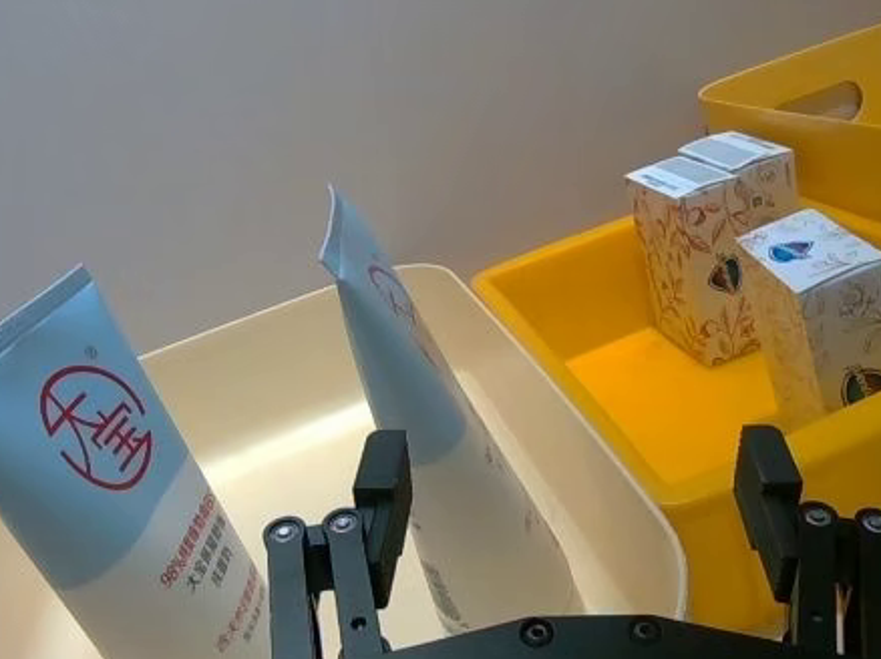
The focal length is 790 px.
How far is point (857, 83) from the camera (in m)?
0.55
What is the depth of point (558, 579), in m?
0.26
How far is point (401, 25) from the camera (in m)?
0.44
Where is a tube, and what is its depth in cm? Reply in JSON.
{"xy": [51, 416], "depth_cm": 20.7}
